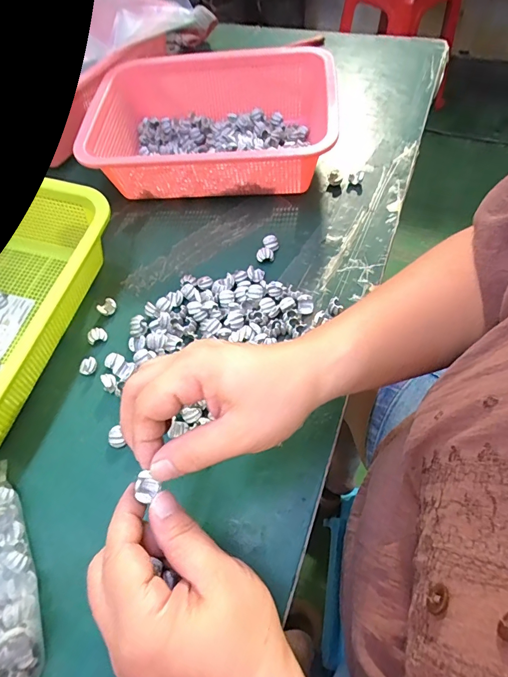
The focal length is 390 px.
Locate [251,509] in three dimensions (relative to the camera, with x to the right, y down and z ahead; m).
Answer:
(-0.002, 0.124, 0.284)

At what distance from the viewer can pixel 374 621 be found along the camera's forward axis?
23.7 centimetres

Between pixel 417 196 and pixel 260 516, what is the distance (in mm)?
1408

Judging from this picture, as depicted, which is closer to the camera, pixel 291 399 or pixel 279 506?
pixel 291 399

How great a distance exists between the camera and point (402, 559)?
23.9cm

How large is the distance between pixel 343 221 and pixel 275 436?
0.935 feet

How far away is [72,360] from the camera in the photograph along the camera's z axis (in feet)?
1.182

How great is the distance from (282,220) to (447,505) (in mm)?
319

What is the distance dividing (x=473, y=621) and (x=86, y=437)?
11.29 inches

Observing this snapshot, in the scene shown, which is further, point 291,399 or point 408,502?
point 408,502

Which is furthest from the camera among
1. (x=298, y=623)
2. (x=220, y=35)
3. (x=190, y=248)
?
(x=298, y=623)

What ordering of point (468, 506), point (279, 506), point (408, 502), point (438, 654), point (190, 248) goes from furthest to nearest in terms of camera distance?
point (190, 248)
point (279, 506)
point (408, 502)
point (468, 506)
point (438, 654)

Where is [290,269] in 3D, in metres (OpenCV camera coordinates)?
(0.037, -0.068, 0.389)

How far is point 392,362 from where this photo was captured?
25.6 centimetres

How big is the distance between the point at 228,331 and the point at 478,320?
0.191m

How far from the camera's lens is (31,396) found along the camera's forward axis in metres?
0.350

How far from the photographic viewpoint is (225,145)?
45.1 centimetres

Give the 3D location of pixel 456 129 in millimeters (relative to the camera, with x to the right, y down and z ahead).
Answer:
(976, -1007, 1886)

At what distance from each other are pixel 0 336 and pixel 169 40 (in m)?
0.532

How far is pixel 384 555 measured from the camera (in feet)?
0.805

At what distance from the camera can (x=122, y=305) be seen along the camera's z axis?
387mm

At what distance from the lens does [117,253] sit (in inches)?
16.48
